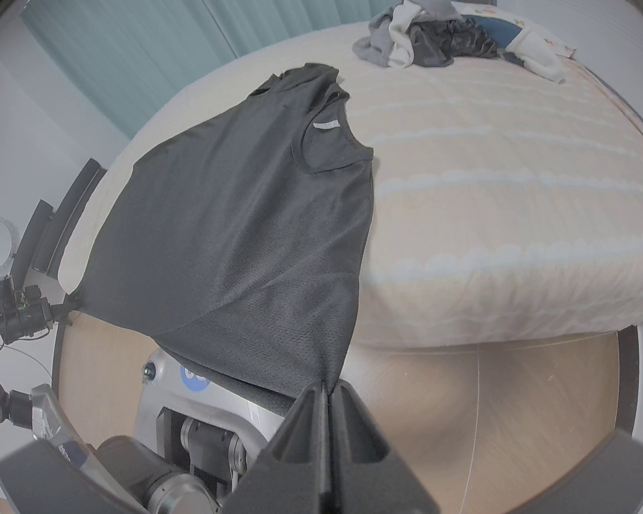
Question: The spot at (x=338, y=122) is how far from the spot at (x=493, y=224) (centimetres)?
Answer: 20.3 centimetres

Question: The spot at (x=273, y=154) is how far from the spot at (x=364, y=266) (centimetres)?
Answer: 16.4 centimetres

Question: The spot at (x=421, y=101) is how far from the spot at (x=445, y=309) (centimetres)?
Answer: 26.8 centimetres

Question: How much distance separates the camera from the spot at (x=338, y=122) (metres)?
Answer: 0.232 metres

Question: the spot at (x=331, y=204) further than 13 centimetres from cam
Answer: Yes

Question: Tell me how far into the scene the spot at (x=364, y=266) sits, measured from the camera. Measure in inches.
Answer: 6.2 inches

